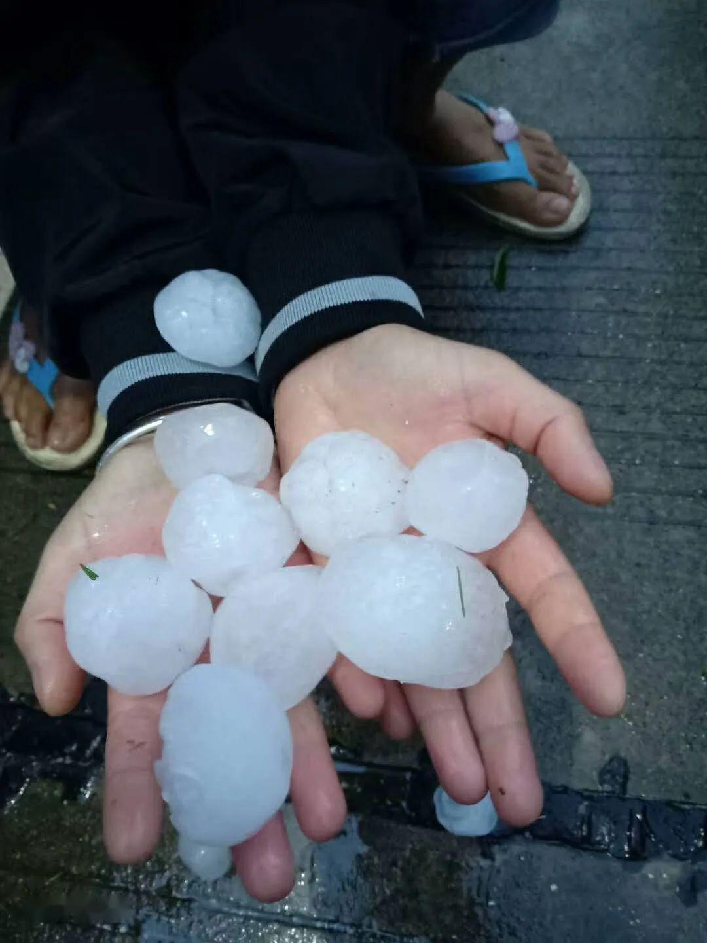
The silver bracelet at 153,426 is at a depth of 0.507 m.
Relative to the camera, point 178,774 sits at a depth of 0.415 m.
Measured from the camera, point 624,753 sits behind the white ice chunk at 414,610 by 0.112 m.
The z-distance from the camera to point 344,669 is 0.452 m.
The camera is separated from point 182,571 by 0.463 m.
